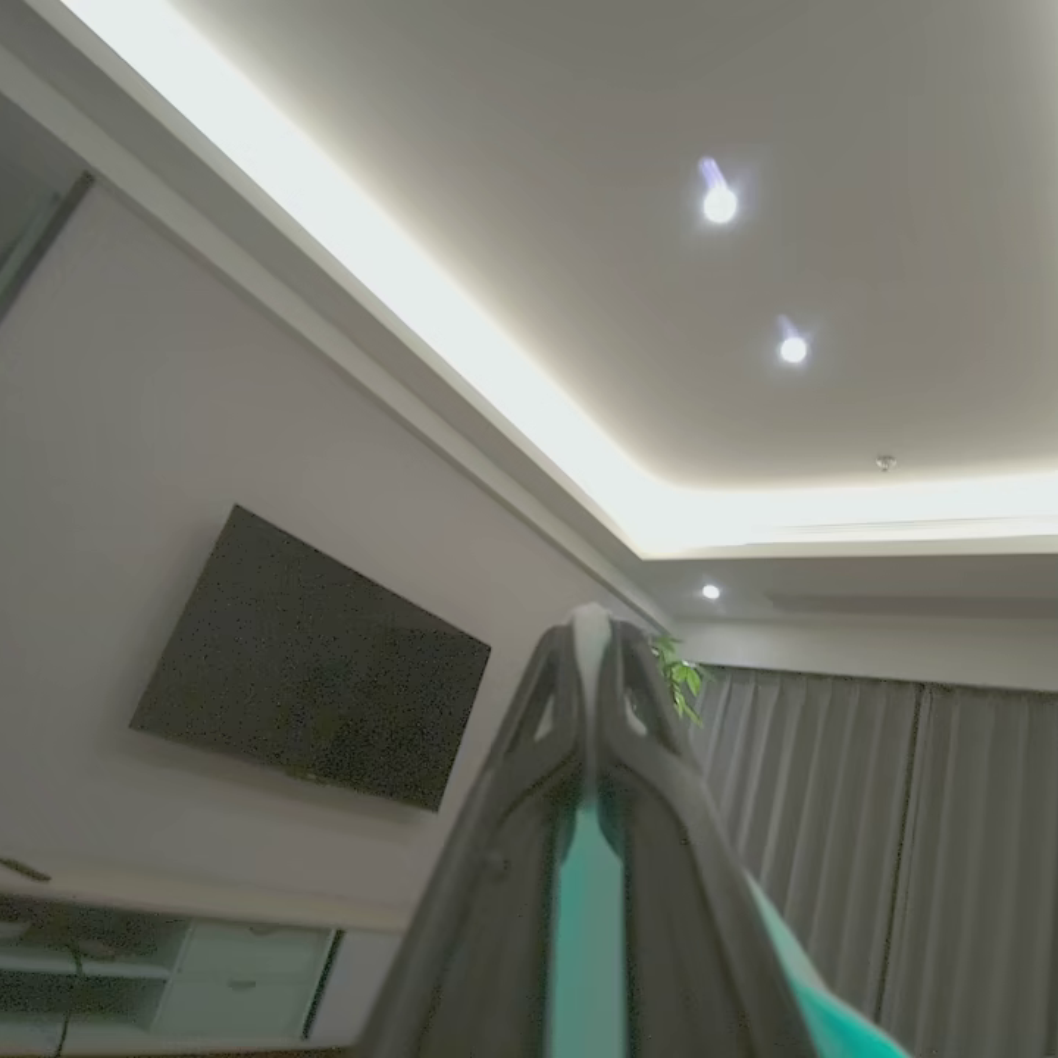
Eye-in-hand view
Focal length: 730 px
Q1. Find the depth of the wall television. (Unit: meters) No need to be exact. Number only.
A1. 2.3

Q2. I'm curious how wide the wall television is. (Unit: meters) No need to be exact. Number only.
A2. 0.7

